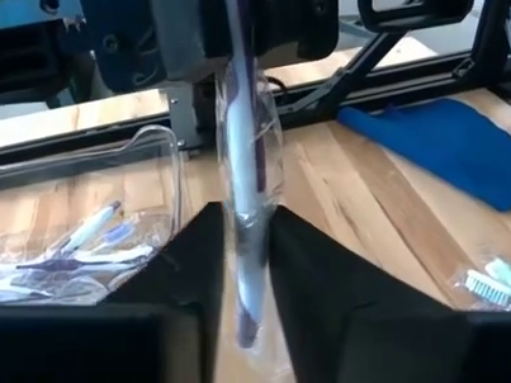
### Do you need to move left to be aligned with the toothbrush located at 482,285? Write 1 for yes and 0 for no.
0

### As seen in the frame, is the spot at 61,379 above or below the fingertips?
below

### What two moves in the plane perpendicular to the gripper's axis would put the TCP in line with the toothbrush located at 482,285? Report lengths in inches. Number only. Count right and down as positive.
8.3, 6.1

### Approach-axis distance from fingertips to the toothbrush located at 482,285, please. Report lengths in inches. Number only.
7.1

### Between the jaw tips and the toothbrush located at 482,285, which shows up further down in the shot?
the toothbrush located at 482,285

